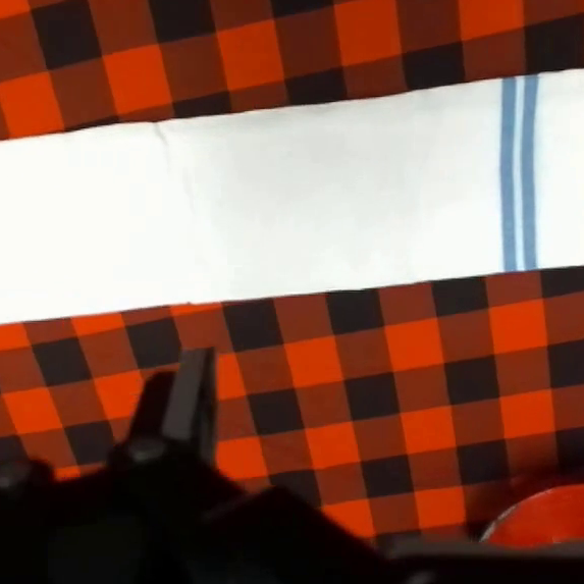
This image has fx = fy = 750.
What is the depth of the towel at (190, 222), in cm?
57.3
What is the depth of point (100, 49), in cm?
51.1
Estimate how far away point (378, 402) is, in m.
0.611
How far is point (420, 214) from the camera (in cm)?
54.4
